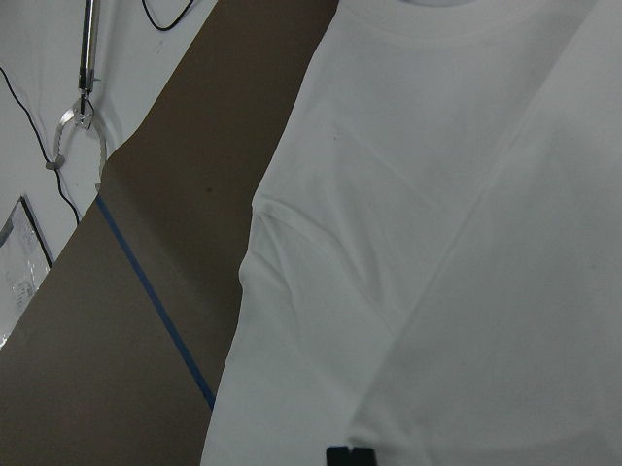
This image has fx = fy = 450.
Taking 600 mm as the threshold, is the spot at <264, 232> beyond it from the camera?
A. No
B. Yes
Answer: A
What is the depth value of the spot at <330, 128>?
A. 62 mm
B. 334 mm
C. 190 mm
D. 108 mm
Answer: B
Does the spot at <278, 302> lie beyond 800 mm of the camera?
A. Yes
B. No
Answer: B
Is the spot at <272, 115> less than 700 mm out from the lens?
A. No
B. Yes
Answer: B
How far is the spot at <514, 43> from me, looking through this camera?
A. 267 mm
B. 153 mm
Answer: A
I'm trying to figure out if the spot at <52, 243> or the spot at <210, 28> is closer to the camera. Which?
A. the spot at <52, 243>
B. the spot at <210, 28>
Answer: B
